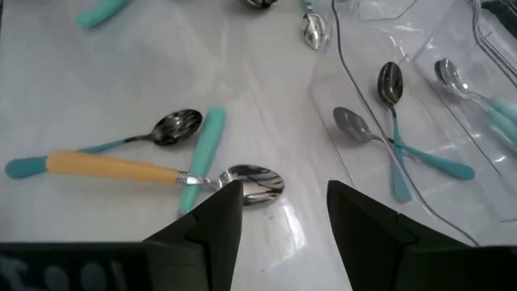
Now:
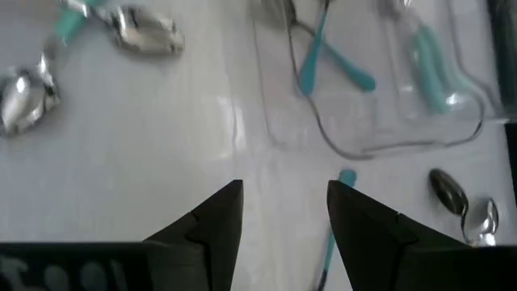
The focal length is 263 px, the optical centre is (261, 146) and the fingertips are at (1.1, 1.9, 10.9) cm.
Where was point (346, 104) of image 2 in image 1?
[452, 199]
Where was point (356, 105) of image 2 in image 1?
[462, 197]
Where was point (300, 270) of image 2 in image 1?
out of view
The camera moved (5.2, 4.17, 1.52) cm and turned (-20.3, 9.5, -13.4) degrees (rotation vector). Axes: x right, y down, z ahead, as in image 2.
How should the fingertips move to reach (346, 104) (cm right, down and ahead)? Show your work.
Match in image 1: (452, 199)
Lens distortion: small
Without the rotation = (452, 199) rotated by (20.3, -9.5, 13.4) degrees = (383, 138)
Parallax in x = 383 - 346 = 37 px
Pixels from centre = 383 - 261 = 122 px
Depth = (focal length * move right - pixels from centre * move ahead) / parallax = (263 * 5.2 - 122 * 1.52) / 37 = (1367.6 - 185.44) / 37 = 1182.16 / 37 = 32.0 cm
Right of the camera ≈ 10.5 cm
Down from the camera ≈ -5.1 cm
Offset = (right, down, depth) - fingertips = (10.5, -5.1, 32.0) - (1.1, 1.9, 10.9) = (9.4, -7.0, 21.1) cm
Between the fingers? no
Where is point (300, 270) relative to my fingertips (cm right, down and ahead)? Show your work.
Match in image 1: out of view, so can't triangulate
Depth ≈ 27.6 cm
Right of the camera = (x - centre x) * depth / focal length = (300 - 261) * 27.6 / 263 = 4.1 cm
Down from the camera = (y - centre y) * depth / focal length = (270 - 146) * 27.6 / 263 = 13.0 cm
Offset = (right, down, depth) - fingertips = (4.1, 13.0, 27.6) - (1.1, 1.9, 10.9) = (3.0, 11.1, 16.7) cm
Between the fingers? no
